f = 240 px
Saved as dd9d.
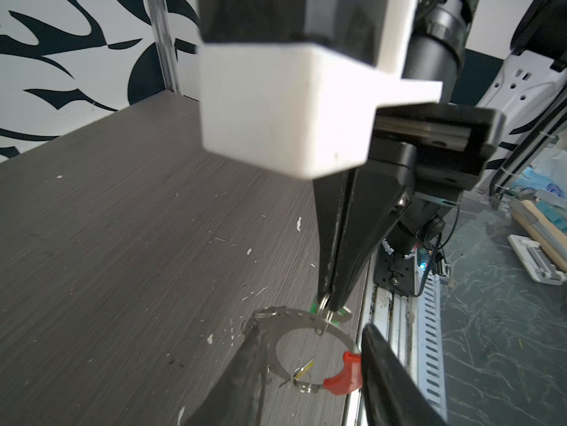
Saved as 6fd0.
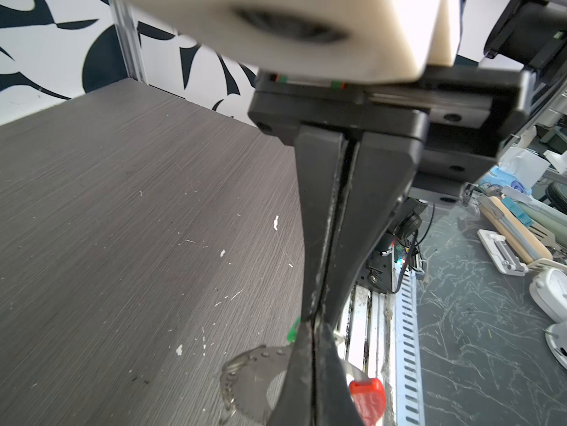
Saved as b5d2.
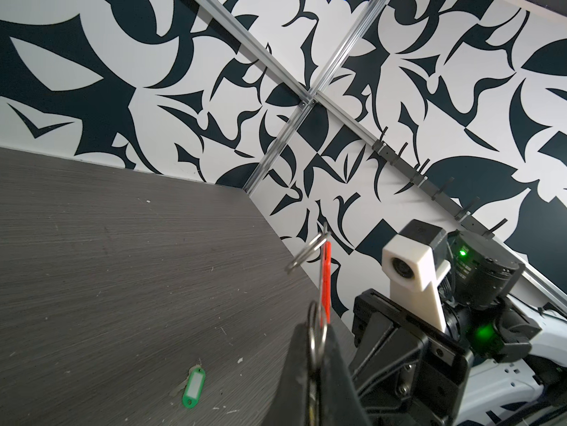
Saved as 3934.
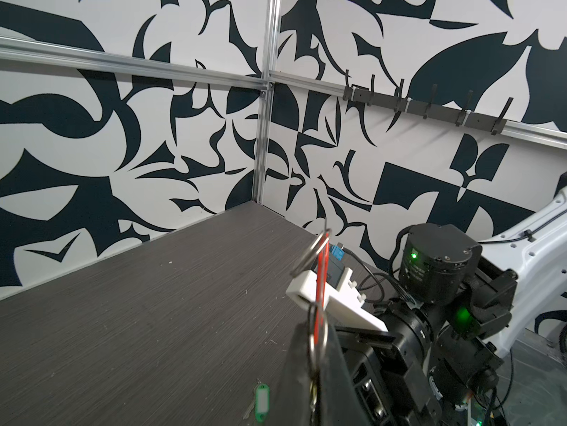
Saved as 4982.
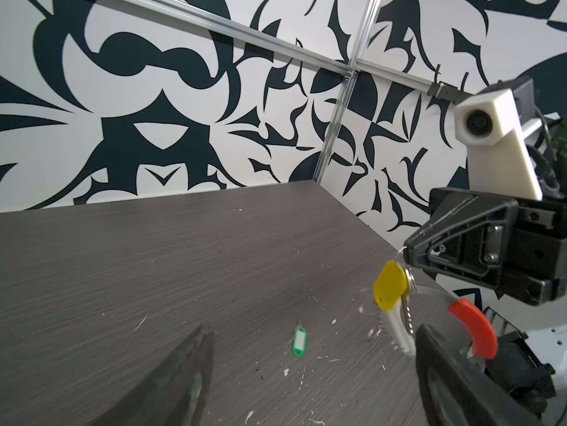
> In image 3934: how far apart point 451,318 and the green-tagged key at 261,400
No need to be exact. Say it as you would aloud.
thirty-two centimetres
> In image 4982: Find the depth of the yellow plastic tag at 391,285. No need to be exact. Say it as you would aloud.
sixteen centimetres
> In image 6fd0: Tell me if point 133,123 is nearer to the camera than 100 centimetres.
yep
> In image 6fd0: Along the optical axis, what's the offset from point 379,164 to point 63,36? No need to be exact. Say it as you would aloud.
fifty-two centimetres
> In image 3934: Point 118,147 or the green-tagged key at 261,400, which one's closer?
the green-tagged key at 261,400
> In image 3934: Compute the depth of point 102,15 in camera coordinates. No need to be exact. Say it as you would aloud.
forty-nine centimetres
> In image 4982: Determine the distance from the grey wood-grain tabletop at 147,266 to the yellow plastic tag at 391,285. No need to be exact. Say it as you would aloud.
forty-eight centimetres
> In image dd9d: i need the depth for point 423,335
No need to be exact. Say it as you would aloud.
thirty-five centimetres
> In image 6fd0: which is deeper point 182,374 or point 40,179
point 40,179
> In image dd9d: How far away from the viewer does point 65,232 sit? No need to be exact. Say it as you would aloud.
forty-three centimetres
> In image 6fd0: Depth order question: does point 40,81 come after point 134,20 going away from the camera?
nope
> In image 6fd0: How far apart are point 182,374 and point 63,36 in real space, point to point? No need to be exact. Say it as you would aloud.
seventy-three centimetres
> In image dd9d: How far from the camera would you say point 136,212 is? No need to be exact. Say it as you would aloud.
forty-seven centimetres
